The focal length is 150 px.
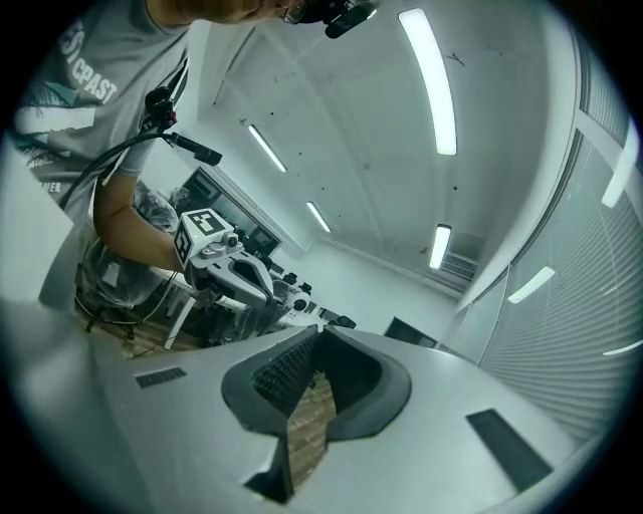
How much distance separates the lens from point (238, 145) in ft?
11.70

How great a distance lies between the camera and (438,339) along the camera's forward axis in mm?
2782

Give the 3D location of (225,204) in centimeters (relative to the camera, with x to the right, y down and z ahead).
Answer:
(-306.0, -159.8, 429.0)

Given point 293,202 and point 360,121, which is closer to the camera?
point 360,121

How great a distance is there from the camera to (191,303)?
1049mm

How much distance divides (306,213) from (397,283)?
3.96 m

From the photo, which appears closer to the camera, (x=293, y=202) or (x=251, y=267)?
(x=251, y=267)

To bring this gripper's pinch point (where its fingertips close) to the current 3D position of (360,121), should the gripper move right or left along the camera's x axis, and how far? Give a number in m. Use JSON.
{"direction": "right", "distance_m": 0.691}

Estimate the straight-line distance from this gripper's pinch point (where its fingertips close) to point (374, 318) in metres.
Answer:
4.43

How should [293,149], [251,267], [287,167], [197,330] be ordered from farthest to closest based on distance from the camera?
[287,167], [293,149], [197,330], [251,267]

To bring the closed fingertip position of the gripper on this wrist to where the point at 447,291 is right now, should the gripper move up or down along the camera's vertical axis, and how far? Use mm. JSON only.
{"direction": "down", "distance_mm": 849}

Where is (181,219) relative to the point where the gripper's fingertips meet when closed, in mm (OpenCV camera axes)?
(-232, -112, 96)

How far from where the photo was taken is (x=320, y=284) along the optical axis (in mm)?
5355

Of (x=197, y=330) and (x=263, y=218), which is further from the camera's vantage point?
(x=263, y=218)

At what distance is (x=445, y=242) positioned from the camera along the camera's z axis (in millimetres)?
1971

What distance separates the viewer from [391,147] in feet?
7.16

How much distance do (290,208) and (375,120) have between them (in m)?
3.97

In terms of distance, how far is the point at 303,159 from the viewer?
352.8cm

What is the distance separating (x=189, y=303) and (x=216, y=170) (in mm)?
4381

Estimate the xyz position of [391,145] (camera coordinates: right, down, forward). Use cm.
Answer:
(121.9, -188.4, 215.2)

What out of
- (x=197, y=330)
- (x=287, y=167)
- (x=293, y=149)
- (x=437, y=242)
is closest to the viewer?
(x=197, y=330)

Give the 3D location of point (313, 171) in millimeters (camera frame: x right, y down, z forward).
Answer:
(-180, -2203, 3738)

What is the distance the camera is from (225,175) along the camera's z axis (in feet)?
12.54

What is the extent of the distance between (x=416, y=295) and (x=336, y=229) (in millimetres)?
3610

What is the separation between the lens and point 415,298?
359.8cm

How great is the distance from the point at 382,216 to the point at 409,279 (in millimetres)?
1961

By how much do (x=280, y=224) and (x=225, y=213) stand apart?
1932mm
